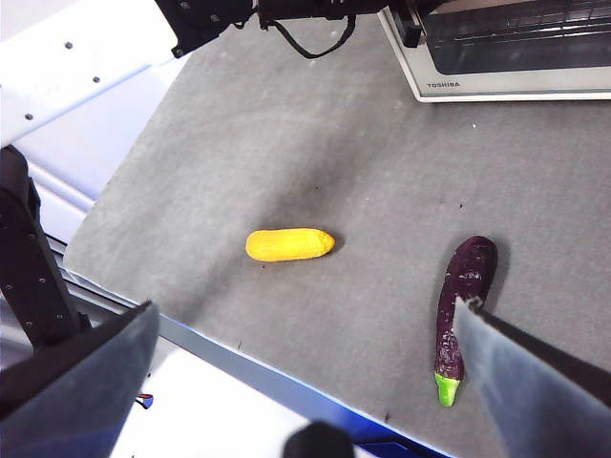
Query: The eggplant sideways from the fingers: how far? Use a full sentence.
Result: The TCP must translate sideways to align with the eggplant, by 6.3 in right.
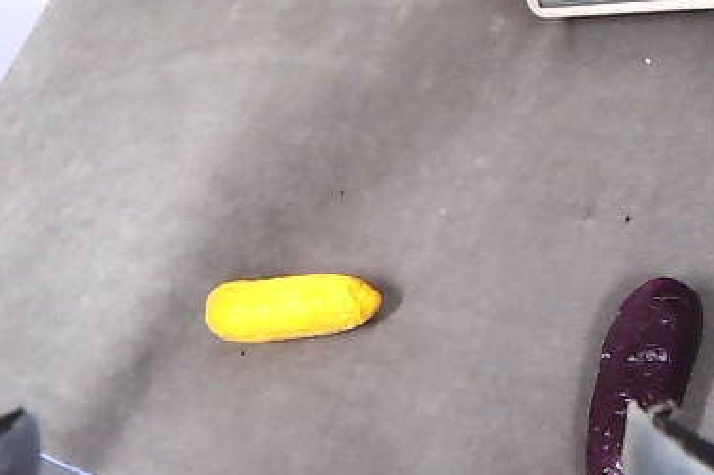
Query: The eggplant sideways from the fingers: how far? Use a full sentence.
Result: The TCP must translate sideways to align with the eggplant, by 6.2 in right.
